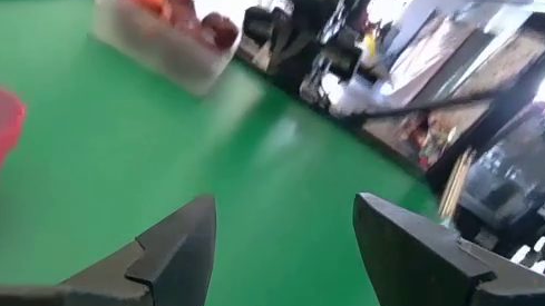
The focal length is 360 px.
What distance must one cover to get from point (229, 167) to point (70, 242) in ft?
0.609

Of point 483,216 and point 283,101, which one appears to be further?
point 483,216

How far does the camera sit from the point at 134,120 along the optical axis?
0.349m

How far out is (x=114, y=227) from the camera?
0.242 m

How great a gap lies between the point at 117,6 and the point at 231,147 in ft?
0.729

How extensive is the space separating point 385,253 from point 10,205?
22.5cm

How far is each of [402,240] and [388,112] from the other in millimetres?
753

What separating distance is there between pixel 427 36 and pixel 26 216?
3157 millimetres

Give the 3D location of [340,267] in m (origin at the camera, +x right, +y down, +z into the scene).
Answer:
(0.065, 0.111, 0.353)

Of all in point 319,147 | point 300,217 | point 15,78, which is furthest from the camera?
point 319,147

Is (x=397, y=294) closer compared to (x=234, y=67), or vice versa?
(x=397, y=294)

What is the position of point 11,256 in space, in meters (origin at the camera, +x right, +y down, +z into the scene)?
(-0.144, 0.057, 0.190)

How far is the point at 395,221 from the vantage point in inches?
3.33

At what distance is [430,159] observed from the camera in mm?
791

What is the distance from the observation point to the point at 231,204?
13.20 inches

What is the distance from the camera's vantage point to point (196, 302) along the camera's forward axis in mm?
84

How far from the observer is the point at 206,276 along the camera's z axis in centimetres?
9.3

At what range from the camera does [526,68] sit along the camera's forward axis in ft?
2.278

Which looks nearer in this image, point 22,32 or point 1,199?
point 1,199

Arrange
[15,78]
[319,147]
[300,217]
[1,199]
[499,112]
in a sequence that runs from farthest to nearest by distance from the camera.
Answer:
[499,112] > [319,147] > [300,217] > [15,78] > [1,199]

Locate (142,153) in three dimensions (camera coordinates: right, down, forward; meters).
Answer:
(-0.118, 0.000, 0.319)

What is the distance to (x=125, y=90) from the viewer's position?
0.381m

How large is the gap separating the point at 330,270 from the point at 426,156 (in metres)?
0.556
